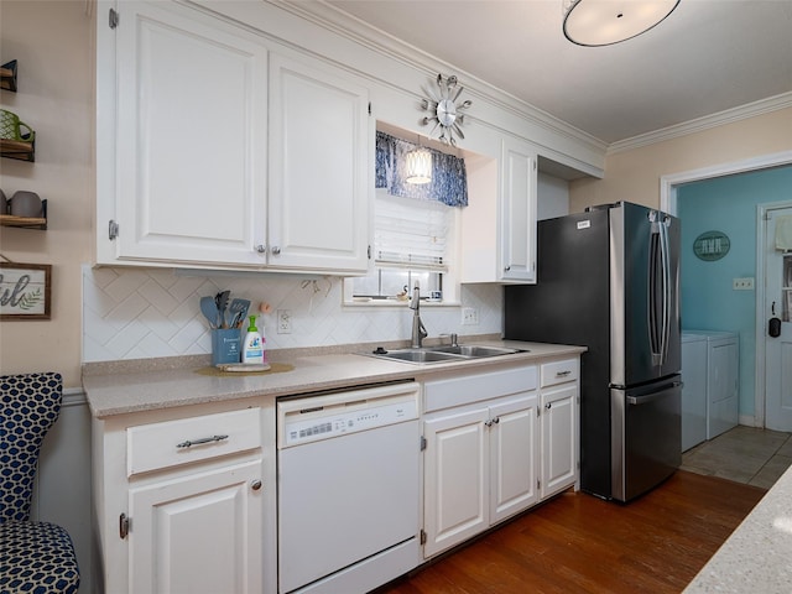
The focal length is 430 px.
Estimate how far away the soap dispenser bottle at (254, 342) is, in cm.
184.8
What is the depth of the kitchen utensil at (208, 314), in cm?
182.1
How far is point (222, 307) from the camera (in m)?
1.85
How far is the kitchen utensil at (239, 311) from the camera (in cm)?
188.6
